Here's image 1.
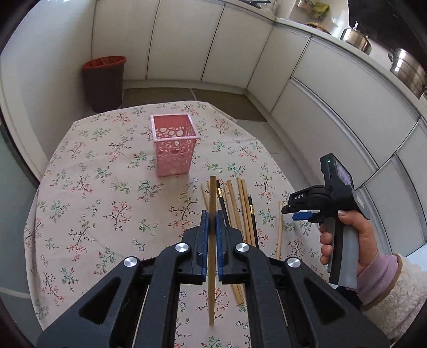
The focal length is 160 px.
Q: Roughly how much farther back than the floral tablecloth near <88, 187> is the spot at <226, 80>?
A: 89.3 centimetres.
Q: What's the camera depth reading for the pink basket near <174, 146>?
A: 26.8 centimetres.
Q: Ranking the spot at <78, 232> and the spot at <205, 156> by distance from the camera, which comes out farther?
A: The spot at <205, 156>.
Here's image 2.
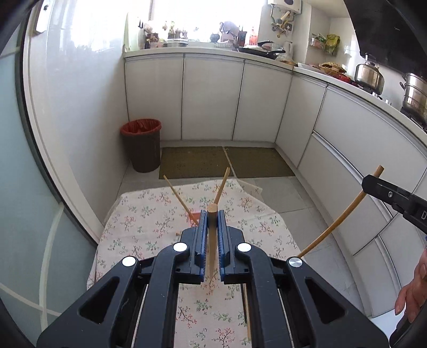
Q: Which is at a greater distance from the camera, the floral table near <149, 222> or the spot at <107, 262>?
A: The floral table near <149, 222>.
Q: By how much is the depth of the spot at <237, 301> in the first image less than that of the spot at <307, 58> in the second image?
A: 86.1 centimetres.
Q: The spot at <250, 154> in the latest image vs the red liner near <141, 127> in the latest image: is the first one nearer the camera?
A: Nope.
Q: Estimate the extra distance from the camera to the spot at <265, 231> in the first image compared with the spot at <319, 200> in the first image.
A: 10.3 centimetres.
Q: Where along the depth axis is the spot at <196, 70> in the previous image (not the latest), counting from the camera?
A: 100.6 centimetres.
